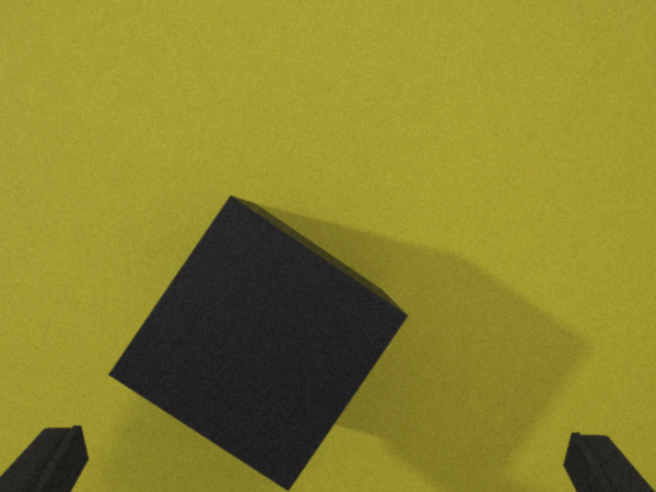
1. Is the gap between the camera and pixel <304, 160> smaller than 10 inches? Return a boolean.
True
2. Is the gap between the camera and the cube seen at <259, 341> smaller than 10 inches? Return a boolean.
True
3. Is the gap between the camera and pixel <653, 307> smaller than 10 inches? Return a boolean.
True
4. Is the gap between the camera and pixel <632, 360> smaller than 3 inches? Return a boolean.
False
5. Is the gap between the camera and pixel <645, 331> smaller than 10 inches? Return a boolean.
True
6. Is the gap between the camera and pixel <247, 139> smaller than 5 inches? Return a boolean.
False
